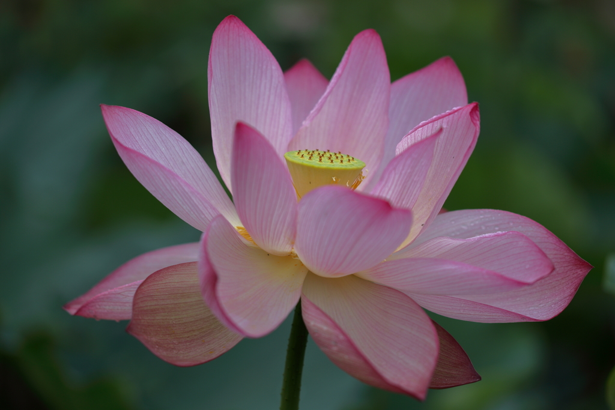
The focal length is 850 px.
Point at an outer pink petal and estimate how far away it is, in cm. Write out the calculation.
Pixel: (511, 301)
Edge pixels: (412, 244), (575, 289)
Size in the image = √((575 - 412)² + (289 - 244)²) = 169 px
Real size ≈ 6.8 cm
Depth = focal length · real size / size in the image = 850 · 6.8 / 169 = 34.2 cm
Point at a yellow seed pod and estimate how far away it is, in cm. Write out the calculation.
Pixel: (323, 170)
Edge pixels: (288, 168), (362, 173)
Size in the image = √((362 - 288)² + (173 - 168)²) = 74 px
Real size ≈ 3.2 cm
Depth = focal length · real size / size in the image = 850 · 3.2 / 74 = 36.8 cm
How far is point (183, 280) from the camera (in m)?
0.335
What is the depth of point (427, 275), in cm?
30.7
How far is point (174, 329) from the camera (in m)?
0.328
